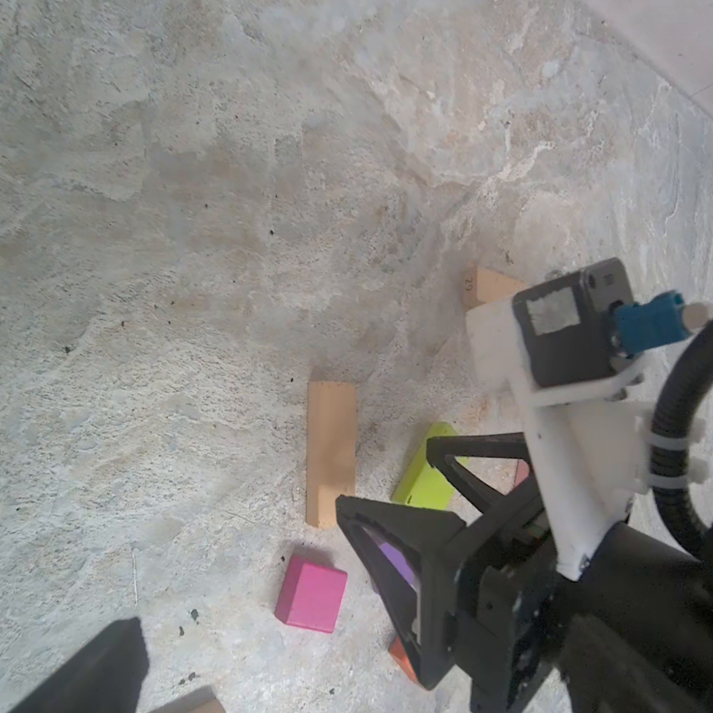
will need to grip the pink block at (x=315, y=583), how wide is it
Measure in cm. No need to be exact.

3 cm

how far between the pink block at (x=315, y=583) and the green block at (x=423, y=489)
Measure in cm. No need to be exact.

9 cm

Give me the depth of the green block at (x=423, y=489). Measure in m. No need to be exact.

0.30 m

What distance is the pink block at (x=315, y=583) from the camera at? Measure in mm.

251 mm

